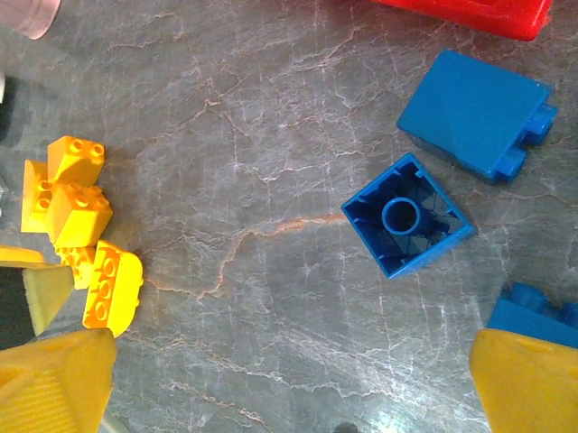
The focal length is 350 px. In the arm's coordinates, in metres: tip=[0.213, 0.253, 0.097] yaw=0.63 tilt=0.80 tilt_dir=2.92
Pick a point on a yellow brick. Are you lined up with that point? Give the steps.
Yellow brick: at (75, 158)
Spot straight below the gripper: (393, 307)
Offset right in the image ≈ -0.240 m
Offset up in the image ≈ 0.098 m
Image right, in the arm's axes = (cos(yaw), sin(yaw)) = (cos(0.63), sin(0.63)) = (0.808, 0.589)
Image up, in the arm's axes = (-sin(yaw), cos(yaw)) = (-0.589, 0.808)
Move = offset right × image right + offset up × image up = -0.240 × (0.808, 0.589) + 0.098 × (-0.589, 0.808) = (-0.252, -0.062) m
New position = tip + move = (0.213, 0.253) + (-0.252, -0.062) = (-0.039, 0.191) m
Distance to move = √((-0.252)² + (-0.062)²) = 0.260 m
Lined up (within 0.02 m)? 0.260 ≥ 0.02, so no
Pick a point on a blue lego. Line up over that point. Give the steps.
Blue lego: at (474, 112)
Spot straight below the gripper: (393, 307)
Offset right in the image ≈ 0.041 m
Offset up in the image ≈ 0.073 m
Image right, in the arm's axes = (cos(yaw), sin(yaw)) = (cos(0.63), sin(0.63)) = (0.808, 0.589)
Image up, in the arm's axes = (-sin(yaw), cos(yaw)) = (-0.589, 0.808)
Move = offset right × image right + offset up × image up = 0.041 × (0.808, 0.589) + 0.073 × (-0.589, 0.808) = (-0.010, 0.083) m
New position = tip + move = (0.213, 0.253) + (-0.010, 0.083) = (0.203, 0.336) m
Distance to move = √((-0.010)² + 0.083²) = 0.084 m
Lined up before moving (within 0.02 m)? 0.084 ≥ 0.02, so no
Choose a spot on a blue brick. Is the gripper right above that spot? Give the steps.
Blue brick: at (522, 311)
Spot straight below the gripper: (393, 307)
Offset right in the image ≈ 0.051 m
Offset up in the image ≈ 0.006 m
Image right, in the arm's axes = (cos(yaw), sin(yaw)) = (cos(0.63), sin(0.63)) = (0.808, 0.589)
Image up, in the arm's axes = (-sin(yaw), cos(yaw)) = (-0.589, 0.808)
Move = offset right × image right + offset up × image up = 0.051 × (0.808, 0.589) + 0.006 × (-0.589, 0.808) = (0.038, 0.035) m
New position = tip + move = (0.213, 0.253) + (0.038, 0.035) = (0.251, 0.288) m
Distance to move = √(0.038² + 0.035²) = 0.052 m
Lined up (within 0.02 m)? 0.052 ≥ 0.02, so no
